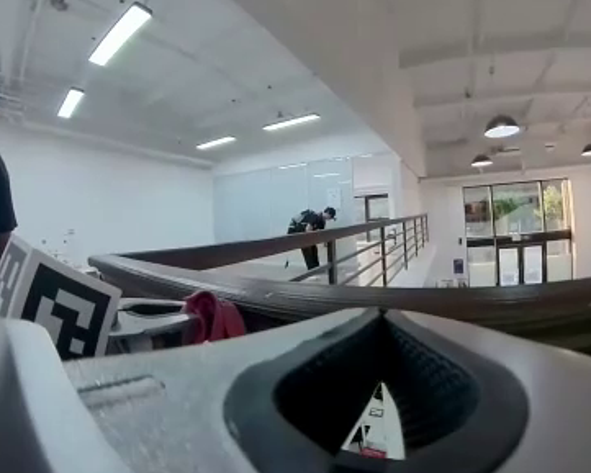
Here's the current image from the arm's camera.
is the spot at pixel <459, 128> nearer to camera compared to the spot at pixel <400, 148>
Answer yes or no.

no

Please estimate how far the spot at pixel <400, 148> lies from the spot at pixel <495, 171>.

414 cm

Compute the depth of the spot at pixel <495, 171> in camera coordinates.

522 cm

Not the pixel distance, the real one: how far is the spot at pixel <401, 35> from the spot at pixel <459, 128>?

375 cm

Less than 47 cm between the lens and the spot at pixel <156, 257>? Answer yes or no.

no

Estimate the true distance between the spot at pixel <413, 84> and the spot at pixel <364, 207>.

482 cm

The spot at pixel <413, 84> — depth?

365 cm

What's the depth of the spot at pixel <401, 35> in this frame?

257 cm

